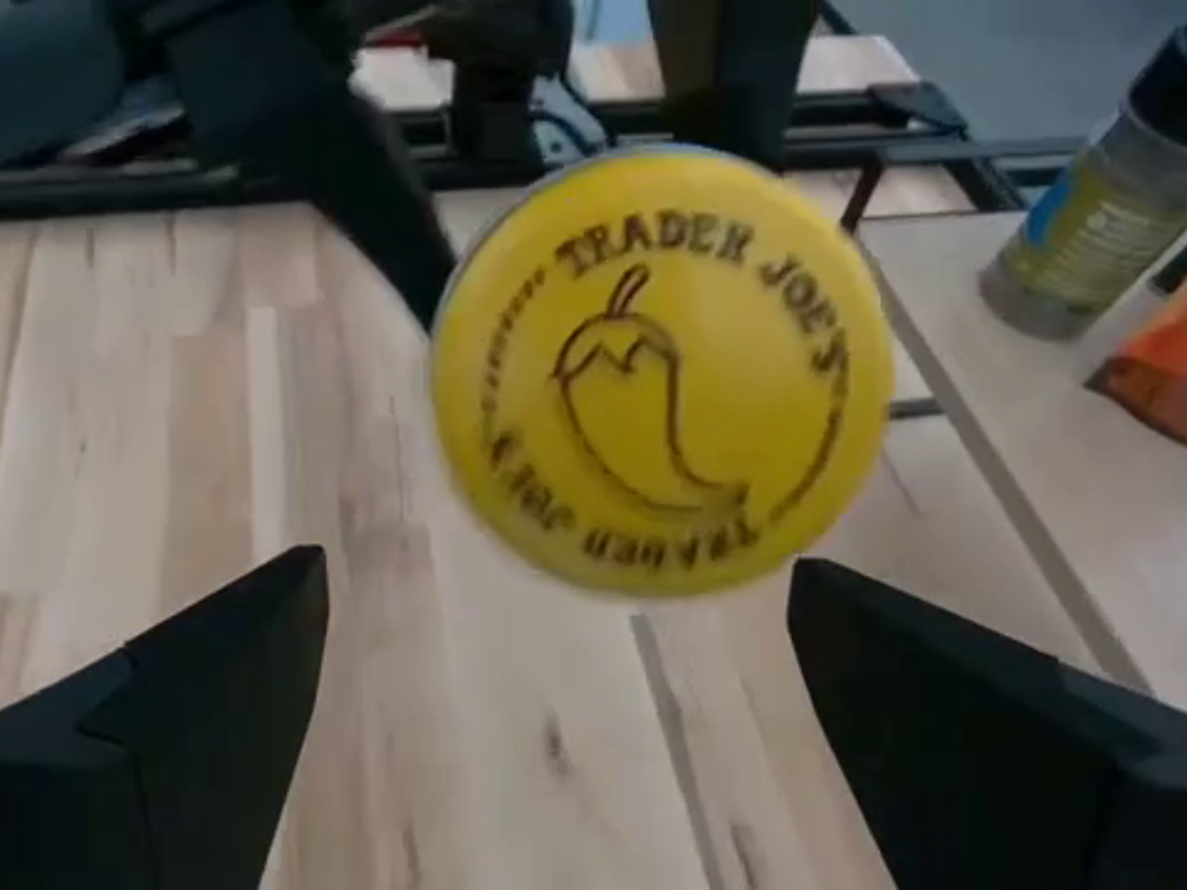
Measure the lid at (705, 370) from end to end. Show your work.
Actual size: about 4.8 cm
Opposite edges: (431, 370), (891, 370)
Apparent size = 891 - 431 = 460 px
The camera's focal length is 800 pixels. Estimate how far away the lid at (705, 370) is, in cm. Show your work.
Distance = focal length * actual size / apparent size = 800 * 4.8 / 460 = 8.3 cm
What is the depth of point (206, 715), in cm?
7.0
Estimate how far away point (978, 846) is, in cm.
7.2
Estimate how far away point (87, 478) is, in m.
0.42
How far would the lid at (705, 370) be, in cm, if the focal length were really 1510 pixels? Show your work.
Distance = focal length * actual size / apparent size = 1510 * 4.8 / 460 = 15.8 cm
